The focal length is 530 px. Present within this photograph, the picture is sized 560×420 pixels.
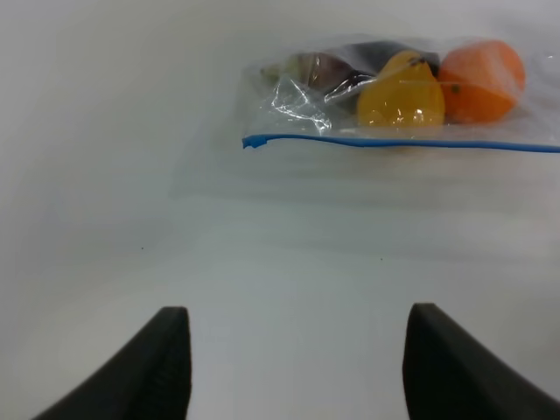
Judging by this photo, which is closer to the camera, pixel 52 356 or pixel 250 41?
pixel 52 356

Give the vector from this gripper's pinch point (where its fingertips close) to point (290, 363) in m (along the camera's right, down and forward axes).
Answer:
(0.001, 0.061, 0.199)

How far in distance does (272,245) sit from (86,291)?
126 millimetres

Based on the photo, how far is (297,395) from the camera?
1.024 feet

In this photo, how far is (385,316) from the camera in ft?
1.145

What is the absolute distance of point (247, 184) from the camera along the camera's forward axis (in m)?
0.407

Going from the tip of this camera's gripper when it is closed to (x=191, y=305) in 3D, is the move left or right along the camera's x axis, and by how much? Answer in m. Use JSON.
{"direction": "left", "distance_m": 0.063}

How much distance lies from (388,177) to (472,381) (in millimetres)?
345

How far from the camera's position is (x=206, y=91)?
468 mm

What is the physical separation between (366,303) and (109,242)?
7.04 inches

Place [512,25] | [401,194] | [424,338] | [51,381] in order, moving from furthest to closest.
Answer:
[512,25], [401,194], [51,381], [424,338]

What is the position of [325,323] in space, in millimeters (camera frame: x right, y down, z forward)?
(26, 71, 342)

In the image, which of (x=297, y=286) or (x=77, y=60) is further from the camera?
(x=77, y=60)

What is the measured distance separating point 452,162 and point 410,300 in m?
0.143

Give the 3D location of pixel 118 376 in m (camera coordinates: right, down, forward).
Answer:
(-0.028, 0.027, 0.090)

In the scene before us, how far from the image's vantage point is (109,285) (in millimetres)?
345

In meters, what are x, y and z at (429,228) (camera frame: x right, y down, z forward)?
(0.108, 0.012, 0.397)

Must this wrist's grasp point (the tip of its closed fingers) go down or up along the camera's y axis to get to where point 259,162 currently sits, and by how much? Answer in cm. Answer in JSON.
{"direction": "up", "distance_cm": 7.1}

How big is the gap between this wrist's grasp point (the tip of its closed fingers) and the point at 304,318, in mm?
222

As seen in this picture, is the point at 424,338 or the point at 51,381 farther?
the point at 51,381

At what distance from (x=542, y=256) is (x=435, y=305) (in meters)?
0.099

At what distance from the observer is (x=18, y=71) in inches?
18.15

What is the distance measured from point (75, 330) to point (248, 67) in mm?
282

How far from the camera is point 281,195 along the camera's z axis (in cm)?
40.4

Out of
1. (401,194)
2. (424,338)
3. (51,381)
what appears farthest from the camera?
(401,194)

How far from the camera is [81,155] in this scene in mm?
411

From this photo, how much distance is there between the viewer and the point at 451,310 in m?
0.356
